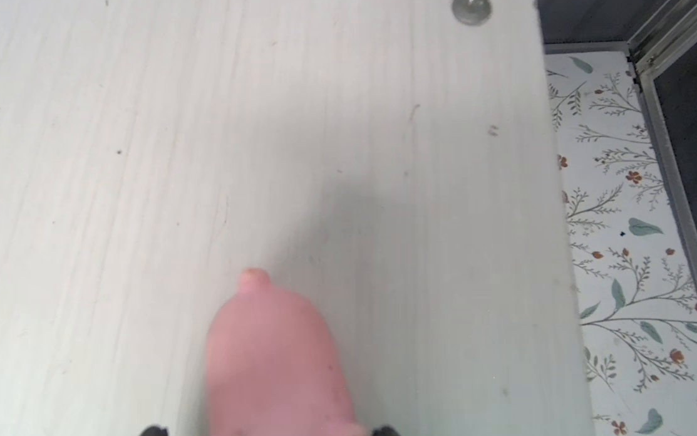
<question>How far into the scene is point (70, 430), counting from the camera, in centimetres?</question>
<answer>9.8</answer>
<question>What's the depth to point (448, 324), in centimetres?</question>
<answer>11.4</answer>
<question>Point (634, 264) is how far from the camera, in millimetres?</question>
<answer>495</answer>
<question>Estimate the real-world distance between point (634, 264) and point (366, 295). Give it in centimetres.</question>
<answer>47.2</answer>
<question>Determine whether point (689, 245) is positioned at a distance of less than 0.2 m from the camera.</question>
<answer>Nope.</answer>
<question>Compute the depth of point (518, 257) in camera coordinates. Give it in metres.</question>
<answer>0.121</answer>
